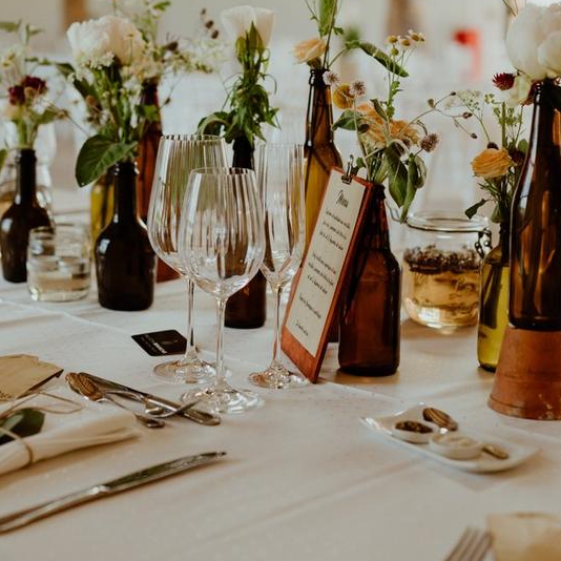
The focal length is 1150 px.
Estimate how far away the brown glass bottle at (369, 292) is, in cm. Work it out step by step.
Edges: (374, 184), (369, 378)
Actual span: about 22.0 cm
Span in the image = sqrt((374 - 369)^2 + (378 - 184)^2) = 194 px
Depth = focal length * actual span / span in the image = 1150 * 22.0 / 194 = 130.4 cm
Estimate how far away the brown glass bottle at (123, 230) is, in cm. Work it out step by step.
Edges: (117, 163), (130, 311)
Actual span: about 20.7 cm
Span in the image = sqrt((130 - 117)^2 + (311 - 163)^2) = 149 px
Depth = focal length * actual span / span in the image = 1150 * 20.7 / 149 = 159.8 cm
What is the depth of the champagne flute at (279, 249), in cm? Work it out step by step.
Edges: (281, 142), (275, 389)
Actual span: about 26.8 cm
Span in the image = sqrt((281 - 275)^2 + (389 - 142)^2) = 247 px
Depth = focal length * actual span / span in the image = 1150 * 26.8 / 247 = 124.8 cm
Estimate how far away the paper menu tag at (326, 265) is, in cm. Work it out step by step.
Edges: (349, 175), (294, 368)
Actual span: about 22.6 cm
Span in the image = sqrt((349 - 294)^2 + (368 - 175)^2) = 201 px
Depth = focal length * actual span / span in the image = 1150 * 22.6 / 201 = 129.3 cm
